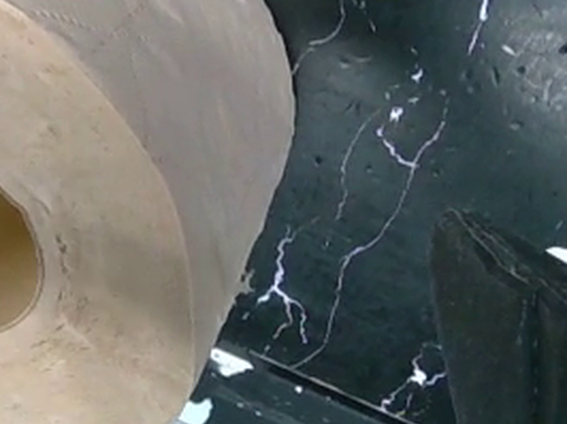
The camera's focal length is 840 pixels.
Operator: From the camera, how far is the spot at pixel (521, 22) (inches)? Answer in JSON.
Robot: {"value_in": 8.9}
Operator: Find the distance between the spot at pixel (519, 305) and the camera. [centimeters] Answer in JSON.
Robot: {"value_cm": 10.8}
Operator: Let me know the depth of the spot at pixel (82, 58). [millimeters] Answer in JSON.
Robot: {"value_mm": 135}
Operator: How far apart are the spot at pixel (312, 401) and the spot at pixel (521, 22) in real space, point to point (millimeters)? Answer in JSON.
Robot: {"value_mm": 154}
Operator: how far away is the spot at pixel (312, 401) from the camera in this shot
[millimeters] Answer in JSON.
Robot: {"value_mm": 308}
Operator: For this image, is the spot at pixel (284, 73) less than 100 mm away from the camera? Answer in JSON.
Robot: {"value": false}
